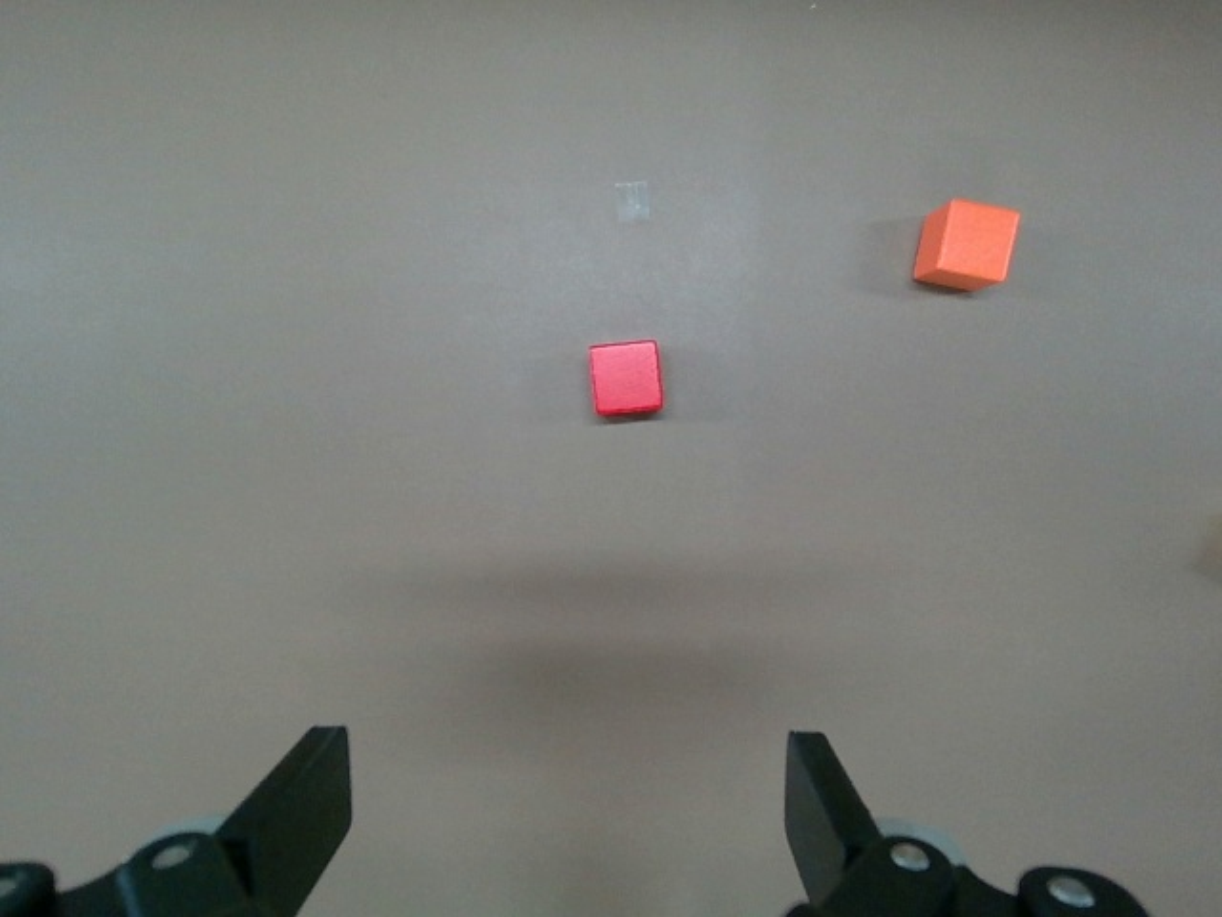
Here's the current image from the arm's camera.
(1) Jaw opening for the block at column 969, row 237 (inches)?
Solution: About 2.5 in.
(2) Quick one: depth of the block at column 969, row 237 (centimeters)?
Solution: About 51.7 cm.
